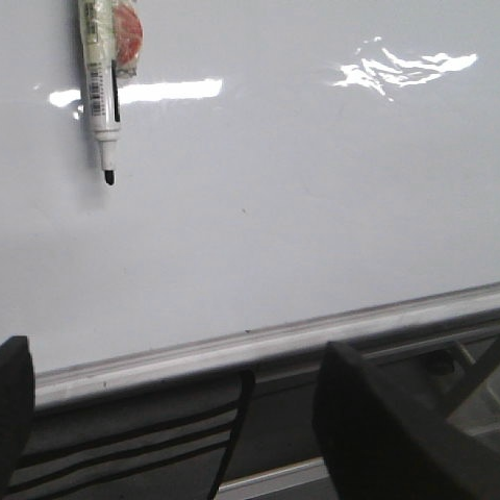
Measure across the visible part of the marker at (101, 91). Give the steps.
Real size: about 1.4 cm
Edge pixels: (85, 93), (116, 90)
Size in the image = sqrt((116 - 85)^2 + (93 - 90)^2) = 31 px
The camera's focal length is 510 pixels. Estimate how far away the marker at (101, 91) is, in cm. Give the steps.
Depth = focal length * real size / size in the image = 510 * 1.4 / 31 = 23.0 cm
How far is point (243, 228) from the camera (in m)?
0.300
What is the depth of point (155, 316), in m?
0.297
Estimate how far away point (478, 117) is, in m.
0.328
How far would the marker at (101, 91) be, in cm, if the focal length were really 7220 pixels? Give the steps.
Depth = focal length * real size / size in the image = 7220 * 1.4 / 31 = 326.1 cm
